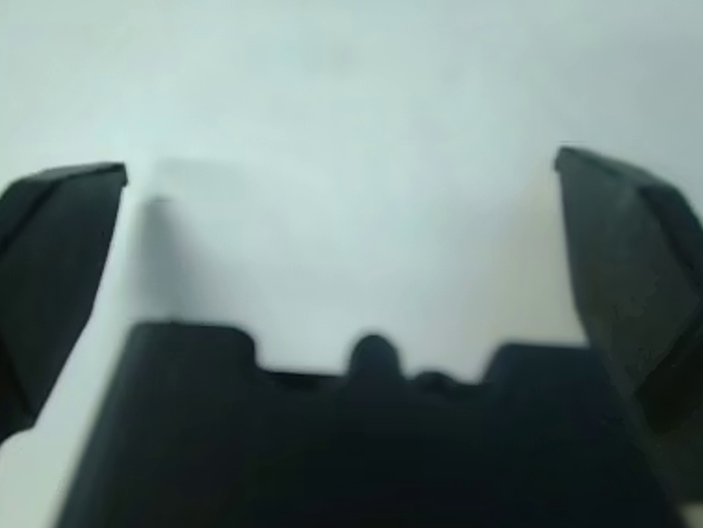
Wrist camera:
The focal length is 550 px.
Q: I want to know how far the spot at pixel <639, 110> is from the camera.
A: Roughly 5.2 in.
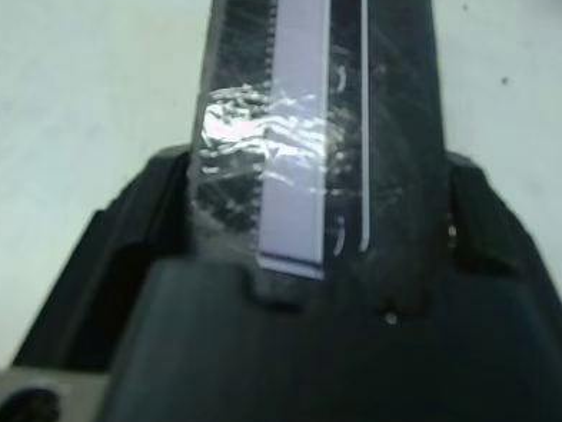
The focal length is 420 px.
Q: I want to know how far the spot at pixel <536, 30> is from the camera.
A: Roughly 8.2 in.
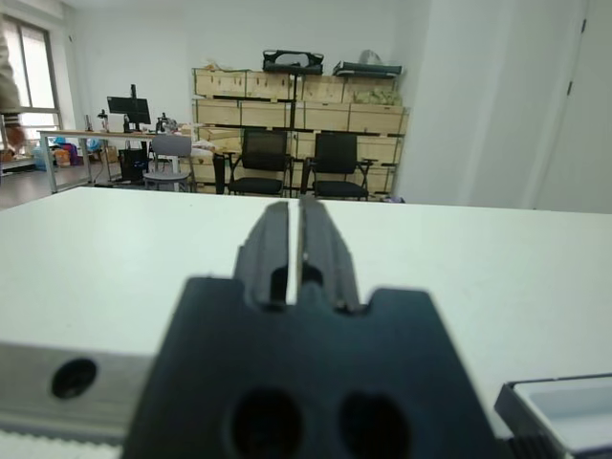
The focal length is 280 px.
Q: I want to know how far the spot at pixel <541, 267> is from the camera.
A: Roughly 14.8 in.
